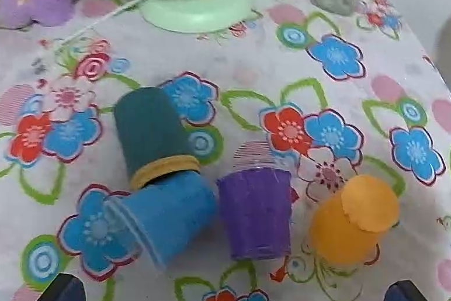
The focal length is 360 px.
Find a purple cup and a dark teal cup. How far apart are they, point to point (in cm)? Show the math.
Purple cup: at (256, 214), depth ≈ 28.8 cm
Dark teal cup: at (149, 135), depth ≈ 32.0 cm
Gap in the image plane ≈ 11.6 cm
Depth gap = 32.0 - 28.8 = 3.2 cm
Total distance = sqrt(gap in the image plane^2 + depth gap^2) = sqrt(11.6^2 + 3.2^2) = 12.0 cm
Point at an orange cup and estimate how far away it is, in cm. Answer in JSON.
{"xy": [352, 220], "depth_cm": 26.7}
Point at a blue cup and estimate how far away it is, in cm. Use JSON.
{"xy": [164, 220], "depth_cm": 27.7}
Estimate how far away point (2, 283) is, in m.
0.292
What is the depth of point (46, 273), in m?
0.303
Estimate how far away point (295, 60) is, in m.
0.455
